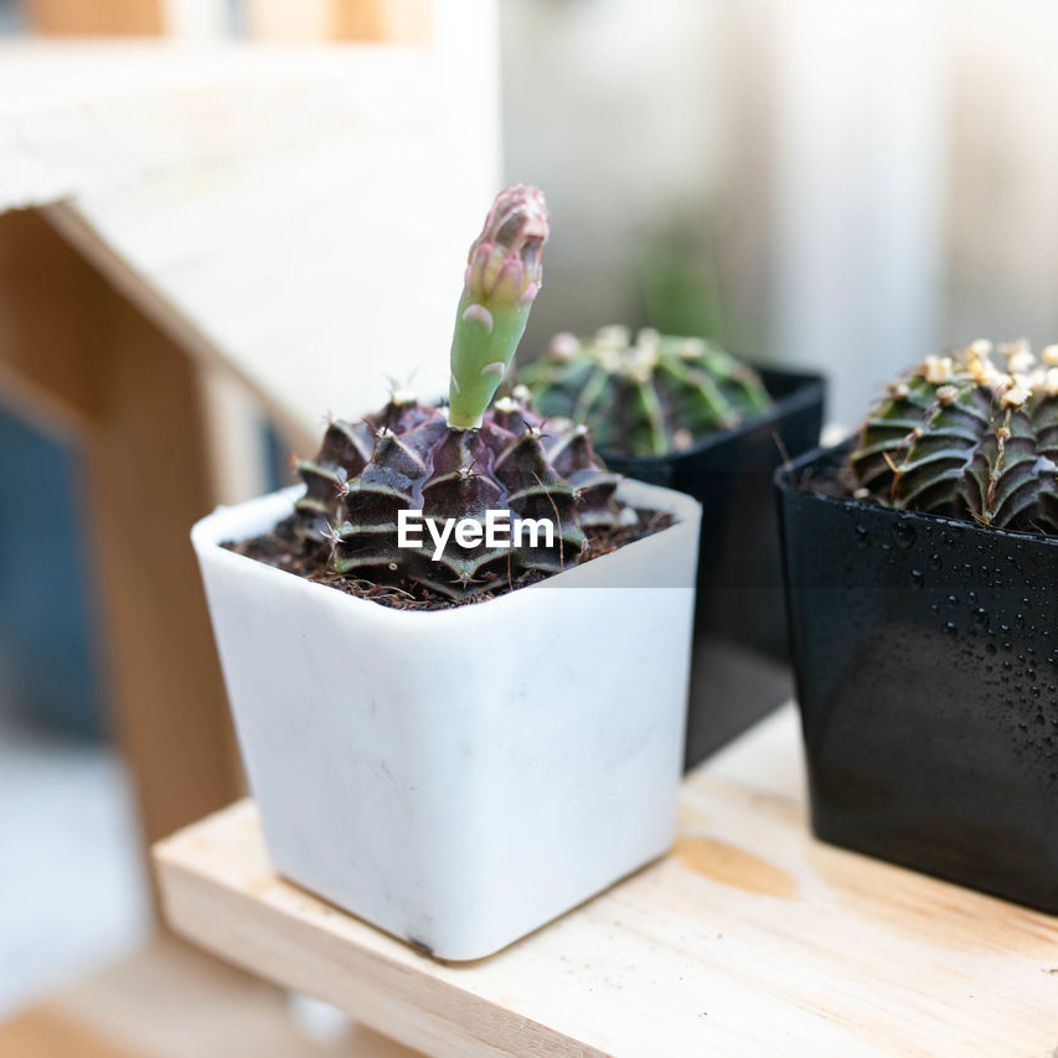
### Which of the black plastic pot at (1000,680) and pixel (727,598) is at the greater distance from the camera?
Pixel (727,598) lies farther out.

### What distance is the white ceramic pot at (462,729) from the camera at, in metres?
The depth is 0.319 metres.

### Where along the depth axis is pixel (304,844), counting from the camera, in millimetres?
It's about 355 millimetres away.

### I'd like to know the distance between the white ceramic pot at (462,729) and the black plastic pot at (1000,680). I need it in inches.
The distance is about 3.4 inches.

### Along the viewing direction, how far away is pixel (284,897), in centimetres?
Close to 36.2 centimetres.

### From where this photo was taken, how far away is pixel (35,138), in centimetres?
Approximately 36.8 centimetres.

